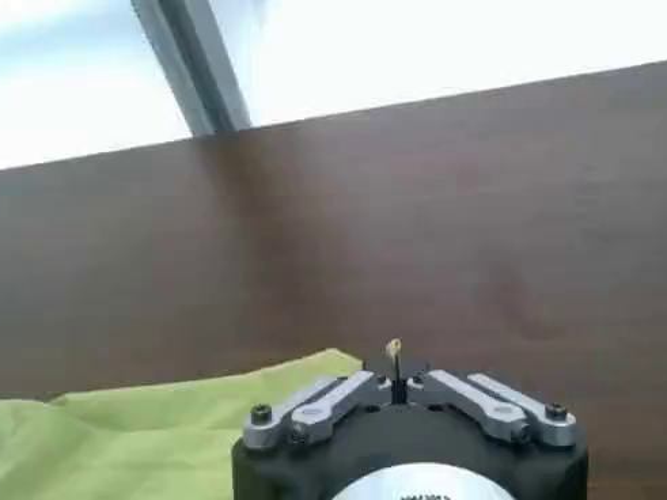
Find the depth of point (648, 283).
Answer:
Approx. 0.228 metres
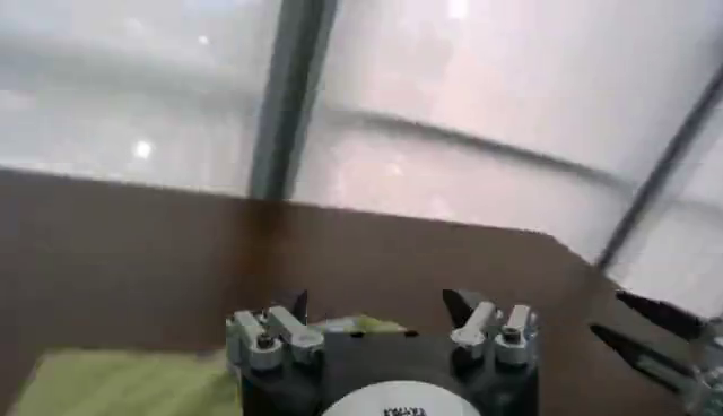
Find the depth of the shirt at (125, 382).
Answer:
Approx. 0.259 metres
